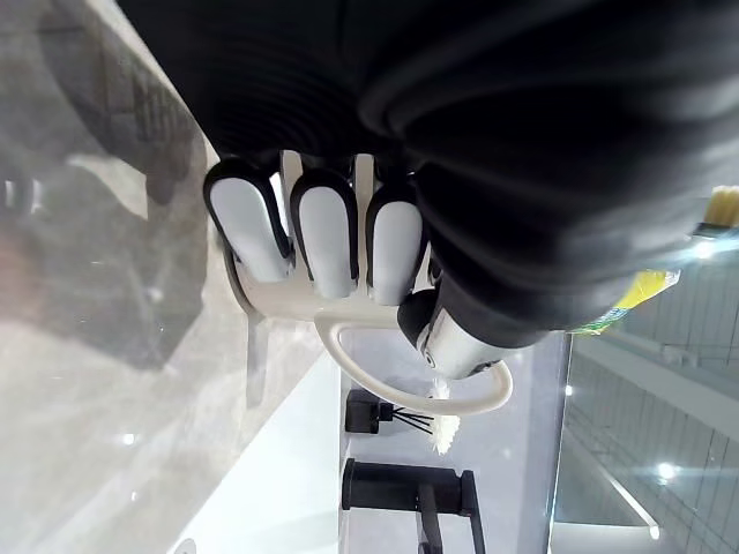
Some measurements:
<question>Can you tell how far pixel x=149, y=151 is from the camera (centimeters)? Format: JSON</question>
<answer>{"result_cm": 10.1}</answer>
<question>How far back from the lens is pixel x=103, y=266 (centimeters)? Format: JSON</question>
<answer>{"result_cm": 9.1}</answer>
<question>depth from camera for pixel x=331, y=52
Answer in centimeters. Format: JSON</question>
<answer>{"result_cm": 5.8}</answer>
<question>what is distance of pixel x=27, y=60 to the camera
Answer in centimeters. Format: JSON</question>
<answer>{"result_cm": 6.8}</answer>
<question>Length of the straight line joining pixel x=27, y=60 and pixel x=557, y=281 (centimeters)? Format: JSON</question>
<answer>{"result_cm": 11.1}</answer>
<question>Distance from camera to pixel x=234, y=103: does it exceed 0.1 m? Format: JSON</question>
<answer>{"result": false}</answer>
